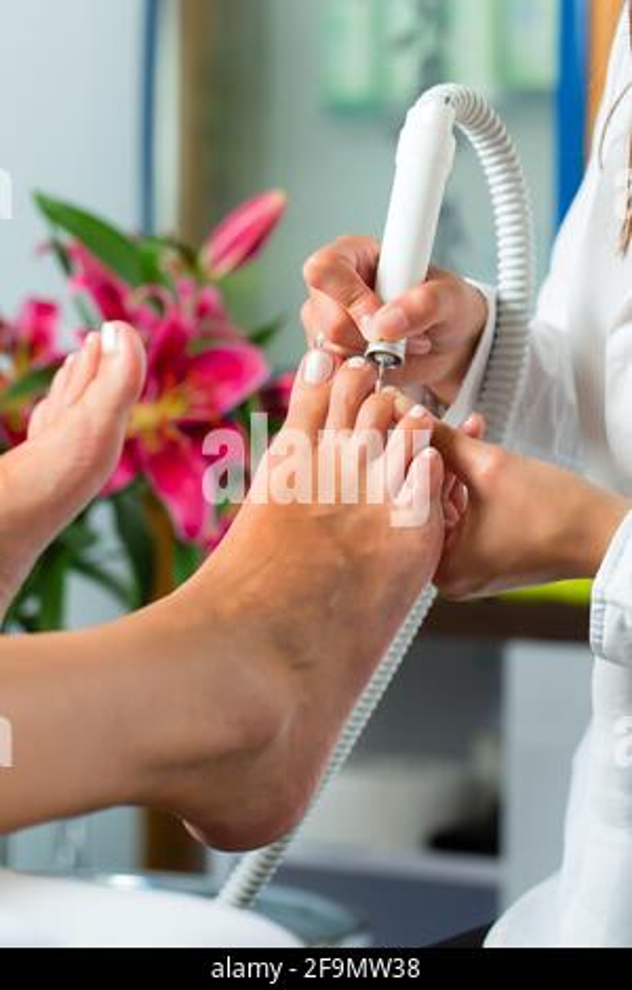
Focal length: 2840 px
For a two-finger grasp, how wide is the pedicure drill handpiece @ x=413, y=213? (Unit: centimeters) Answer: About 2.3cm.
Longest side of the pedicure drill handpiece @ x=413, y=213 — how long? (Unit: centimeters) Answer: About 13.9cm.
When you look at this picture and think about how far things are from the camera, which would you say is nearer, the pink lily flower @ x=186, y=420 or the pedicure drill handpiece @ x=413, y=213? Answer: The pedicure drill handpiece.
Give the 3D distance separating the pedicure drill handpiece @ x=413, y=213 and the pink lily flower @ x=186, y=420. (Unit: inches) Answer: About 20.2in.
